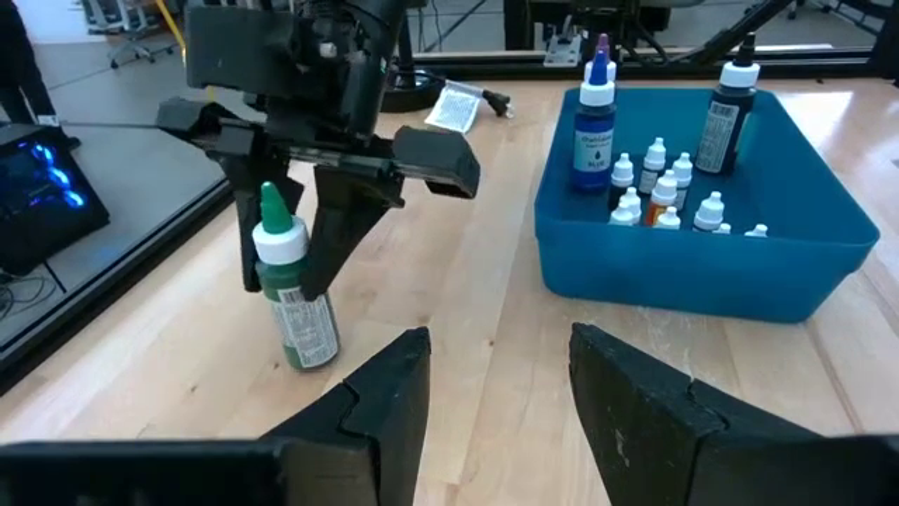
Exercise: find the lateral displacement from the fingertips to the dark bottle at pixel (x=729, y=115). Answer in cm. Answer: right by 24.2 cm
How far the fingers are from the blue bottle at pixel (x=597, y=130), in cm? Answer: around 33.4 cm
How far forward along the gripper's axis does the bin at pixel (x=674, y=267) sit relative to the gripper's fingertips, in cm? Answer: around 17.0 cm
At what distance from the camera does the dark bottle at pixel (x=729, y=115) appear, in cm? Answer: around 41.3 cm
in gripper frame, up/down to the dark bottle at pixel (x=729, y=115), in cm? Answer: up by 3.7 cm
How far should you strafe to line up with the bin at pixel (x=674, y=267), in cm? Answer: right by 12.9 cm
